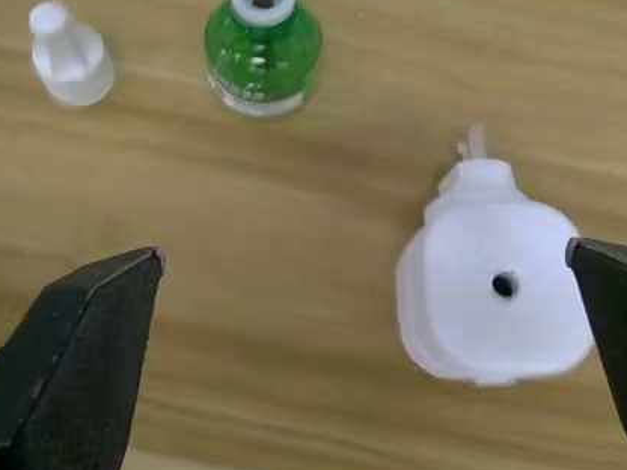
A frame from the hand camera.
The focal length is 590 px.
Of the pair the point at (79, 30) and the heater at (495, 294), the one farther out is the point at (79, 30).
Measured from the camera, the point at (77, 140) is 223 mm away.
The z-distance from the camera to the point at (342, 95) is 231 mm.
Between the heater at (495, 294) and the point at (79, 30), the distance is 166 mm.
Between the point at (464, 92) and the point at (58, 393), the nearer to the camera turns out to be the point at (58, 393).
